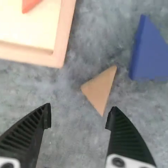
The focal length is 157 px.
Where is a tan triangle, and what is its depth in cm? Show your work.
Position in the image: (98, 90)
Opposite edges: (84, 83), (110, 91)
Apparent span = √((110 − 84)² + (91 − 83)²) = 27 px
Real span ≈ 2.3 cm
Distance = focal length × real span / apparent span = 157 × 2.3 / 27 = 13.4 cm
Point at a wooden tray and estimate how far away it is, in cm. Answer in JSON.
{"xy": [63, 42], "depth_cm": 12.1}
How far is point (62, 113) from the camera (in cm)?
15.8
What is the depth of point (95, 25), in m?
0.12
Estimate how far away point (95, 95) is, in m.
0.14
